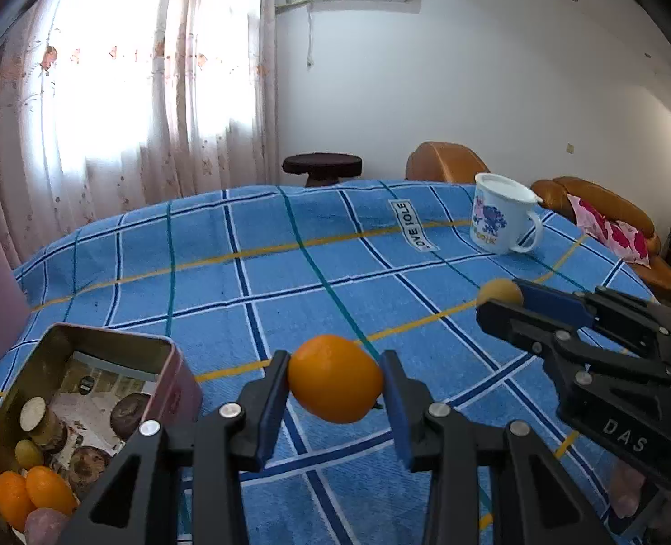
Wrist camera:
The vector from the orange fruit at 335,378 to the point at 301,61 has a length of 263.6 centimeters.
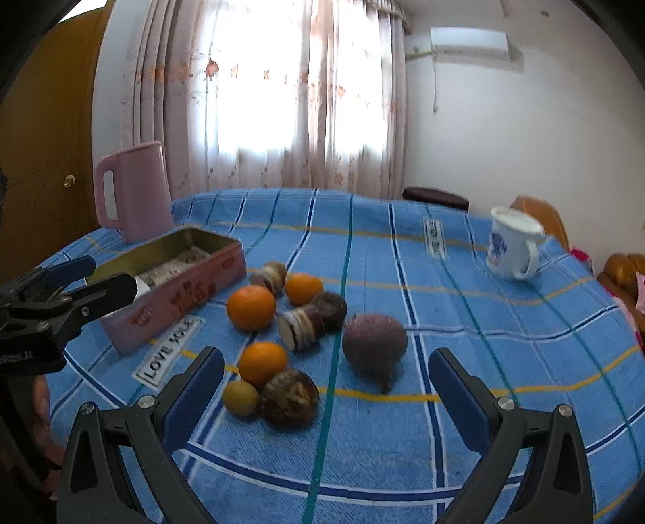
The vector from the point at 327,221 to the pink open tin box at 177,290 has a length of 30.1 centimeters.
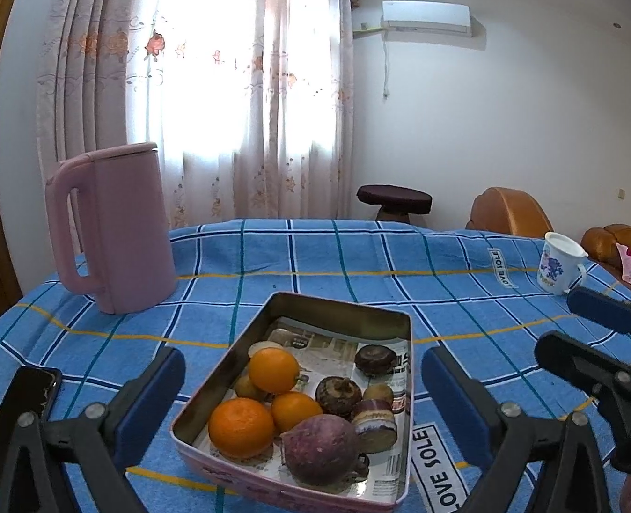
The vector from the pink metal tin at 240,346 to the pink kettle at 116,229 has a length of 21.4 centimeters.
